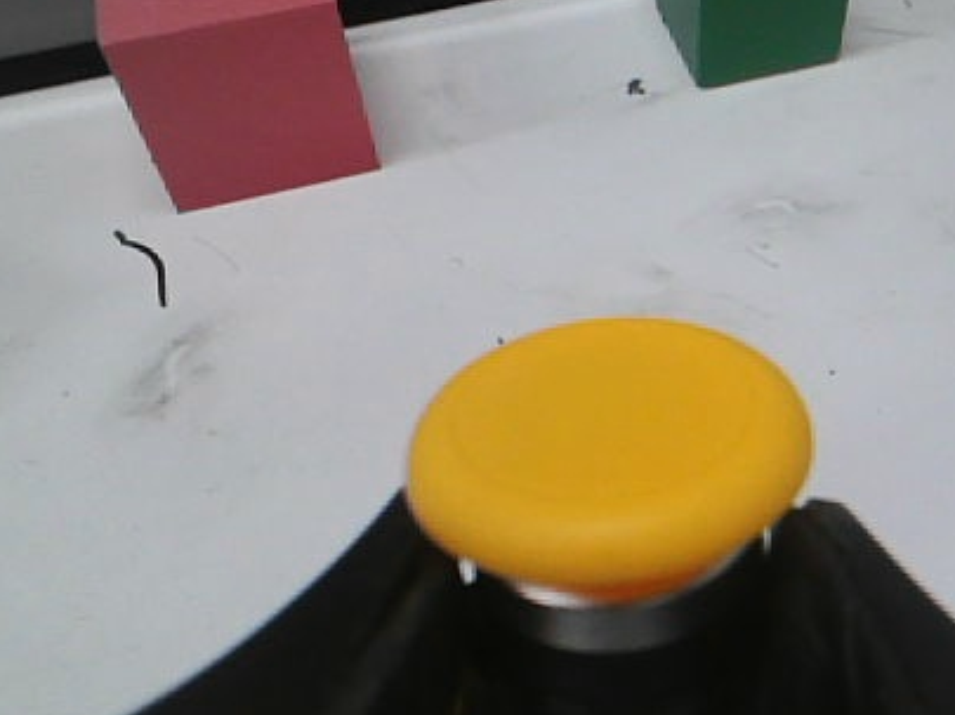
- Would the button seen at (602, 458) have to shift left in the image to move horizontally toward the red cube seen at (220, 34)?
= yes
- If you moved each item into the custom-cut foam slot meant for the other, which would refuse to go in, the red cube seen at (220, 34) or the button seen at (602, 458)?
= the red cube
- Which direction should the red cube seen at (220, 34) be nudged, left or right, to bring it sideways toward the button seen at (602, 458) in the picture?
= right
